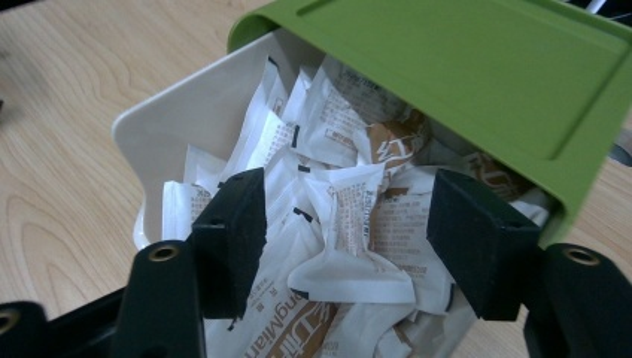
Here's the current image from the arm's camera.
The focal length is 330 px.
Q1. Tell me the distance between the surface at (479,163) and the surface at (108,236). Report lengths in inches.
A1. 8.9 inches

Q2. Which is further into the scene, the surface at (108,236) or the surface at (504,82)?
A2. the surface at (108,236)

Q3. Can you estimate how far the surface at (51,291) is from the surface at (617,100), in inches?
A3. 11.7 inches

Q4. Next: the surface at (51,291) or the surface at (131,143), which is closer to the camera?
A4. the surface at (131,143)

